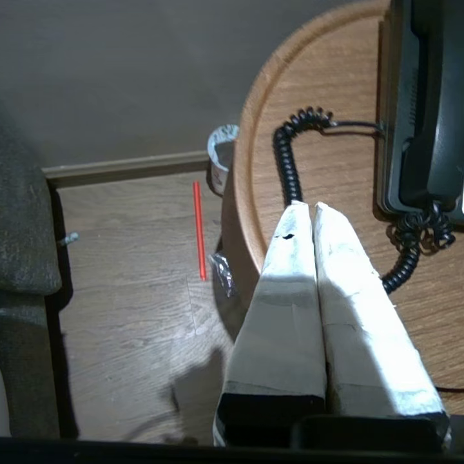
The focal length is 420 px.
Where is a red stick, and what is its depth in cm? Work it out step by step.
Position in the image: (197, 191)
Opposite edges: (196, 181), (203, 280)
Size in the image = √((203 - 196)² + (280 - 181)²) = 99 px
Real size ≈ 23.9 cm
Distance = focal length · real size / size in the image = 420 · 23.9 / 99 = 101.4 cm
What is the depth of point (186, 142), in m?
0.883
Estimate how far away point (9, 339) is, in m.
0.564
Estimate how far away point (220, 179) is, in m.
0.905
